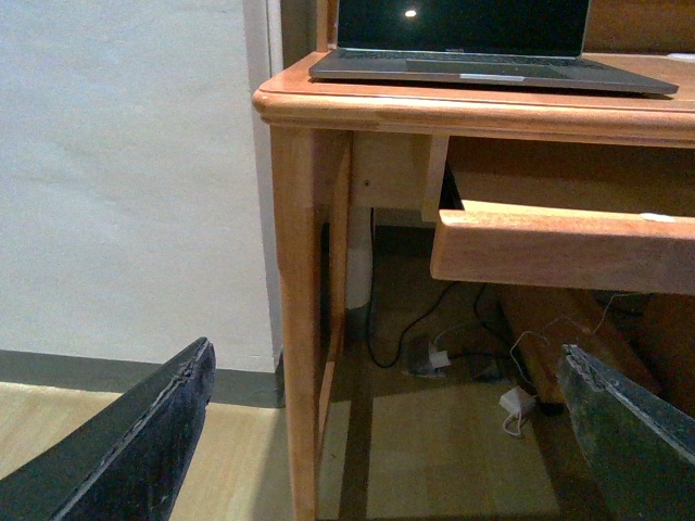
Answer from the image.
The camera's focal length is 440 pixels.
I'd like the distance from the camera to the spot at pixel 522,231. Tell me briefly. About 27.6 centimeters.
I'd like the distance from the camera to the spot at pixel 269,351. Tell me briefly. About 88.9 centimeters.
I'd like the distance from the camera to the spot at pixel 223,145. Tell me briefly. About 66.9 centimeters.
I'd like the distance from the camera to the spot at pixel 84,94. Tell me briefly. About 64.3 centimeters.
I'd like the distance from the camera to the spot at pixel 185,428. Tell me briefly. About 8.6 centimeters.
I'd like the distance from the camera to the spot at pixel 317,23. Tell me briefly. About 57.9 centimeters.
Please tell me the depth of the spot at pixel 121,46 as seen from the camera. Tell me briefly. Around 60.5 centimeters.
